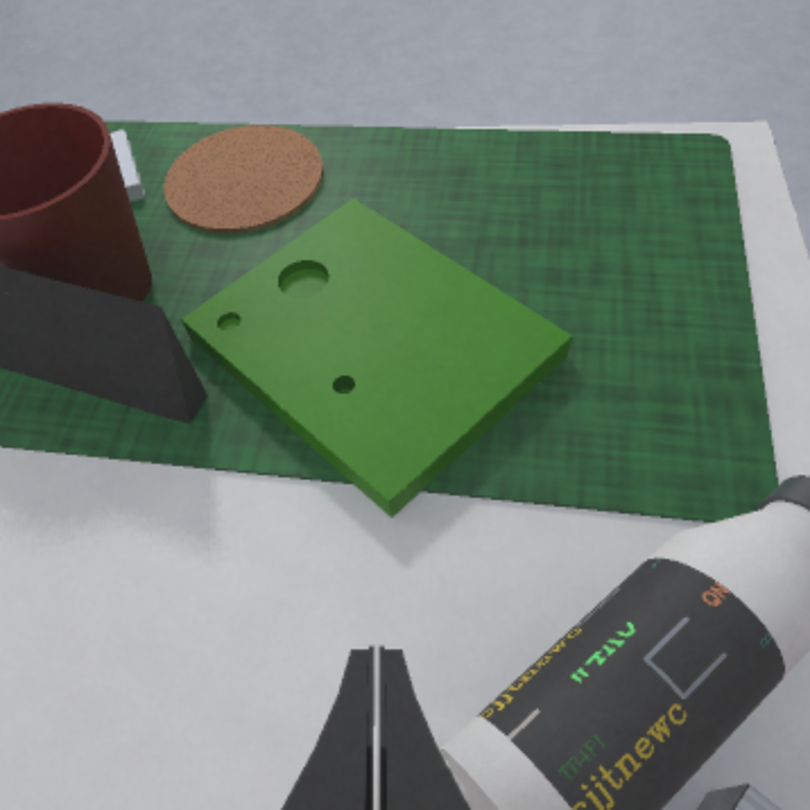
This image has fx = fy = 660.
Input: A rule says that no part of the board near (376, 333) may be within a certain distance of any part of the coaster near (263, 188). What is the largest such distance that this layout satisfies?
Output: 3.1 centimeters
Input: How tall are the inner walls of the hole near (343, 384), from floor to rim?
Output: 1.0 centimeters
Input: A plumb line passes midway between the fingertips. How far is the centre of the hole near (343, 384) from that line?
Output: 16.2 centimeters
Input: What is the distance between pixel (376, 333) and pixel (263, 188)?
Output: 14.6 centimeters
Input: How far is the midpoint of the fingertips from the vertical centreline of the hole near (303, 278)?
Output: 23.4 centimeters
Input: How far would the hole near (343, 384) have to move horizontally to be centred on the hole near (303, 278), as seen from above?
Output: 7.3 centimeters
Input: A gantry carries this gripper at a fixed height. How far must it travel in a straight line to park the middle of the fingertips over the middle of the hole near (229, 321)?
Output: 22.0 centimeters
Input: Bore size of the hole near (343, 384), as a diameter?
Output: 1.1 centimeters
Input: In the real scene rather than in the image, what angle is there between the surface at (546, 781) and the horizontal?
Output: 1°
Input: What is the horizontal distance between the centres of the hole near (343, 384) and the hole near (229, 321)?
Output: 7.2 centimeters
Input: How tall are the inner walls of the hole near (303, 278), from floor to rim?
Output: 0.6 centimeters
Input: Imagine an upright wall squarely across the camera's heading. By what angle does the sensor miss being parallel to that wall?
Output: 54°
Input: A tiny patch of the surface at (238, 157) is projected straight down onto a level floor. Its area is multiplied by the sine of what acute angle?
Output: 90°
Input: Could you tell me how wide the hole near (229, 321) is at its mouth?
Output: 1.2 centimeters
